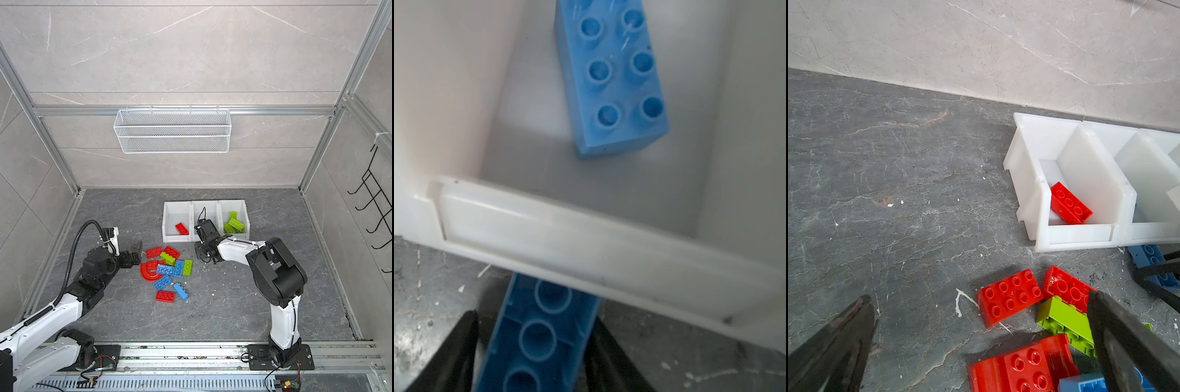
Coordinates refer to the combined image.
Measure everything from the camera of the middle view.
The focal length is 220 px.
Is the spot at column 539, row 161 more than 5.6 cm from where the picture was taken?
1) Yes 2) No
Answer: 1)
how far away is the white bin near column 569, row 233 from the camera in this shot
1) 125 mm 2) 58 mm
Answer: 2)
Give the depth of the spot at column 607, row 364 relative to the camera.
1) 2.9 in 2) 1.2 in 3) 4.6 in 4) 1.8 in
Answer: 1)
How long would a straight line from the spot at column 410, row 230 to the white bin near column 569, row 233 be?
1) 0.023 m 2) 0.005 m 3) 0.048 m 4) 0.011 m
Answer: 3)
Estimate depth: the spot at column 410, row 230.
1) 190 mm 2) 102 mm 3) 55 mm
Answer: 3)
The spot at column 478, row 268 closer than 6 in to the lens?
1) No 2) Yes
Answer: 2)
